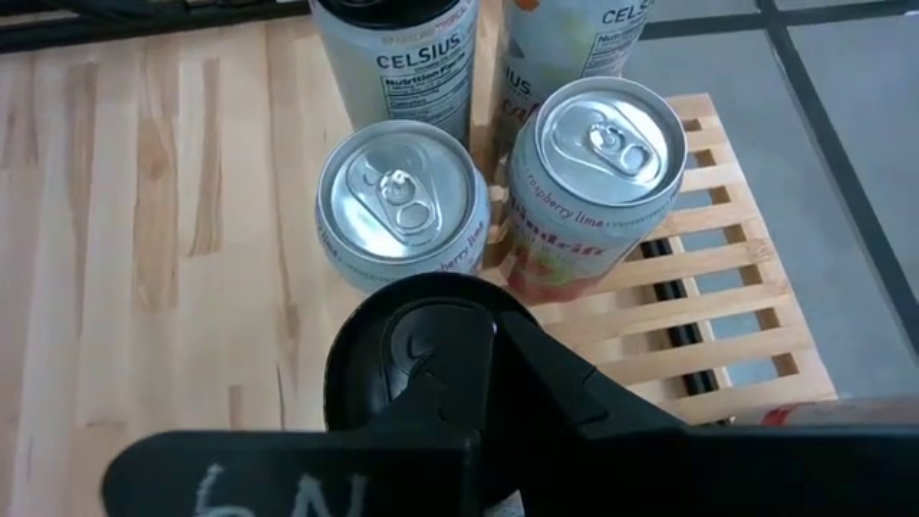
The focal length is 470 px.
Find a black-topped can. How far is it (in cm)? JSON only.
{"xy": [397, 42], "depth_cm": 14.5}
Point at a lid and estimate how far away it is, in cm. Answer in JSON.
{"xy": [610, 145], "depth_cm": 16.7}
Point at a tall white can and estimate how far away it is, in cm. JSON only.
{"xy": [566, 42], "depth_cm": 16.9}
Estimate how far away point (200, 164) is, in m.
0.484
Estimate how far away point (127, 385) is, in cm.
41.3
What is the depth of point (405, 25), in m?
0.143
